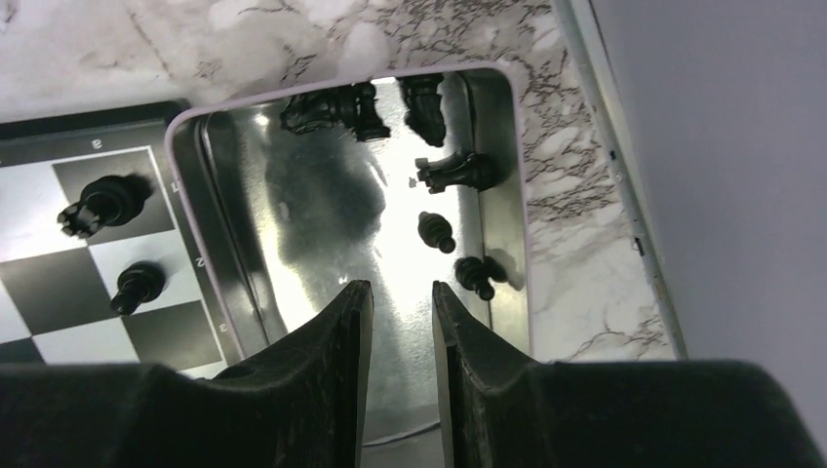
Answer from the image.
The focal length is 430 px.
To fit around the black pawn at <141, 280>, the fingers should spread 15 mm.
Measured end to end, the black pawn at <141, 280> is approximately 22 mm.
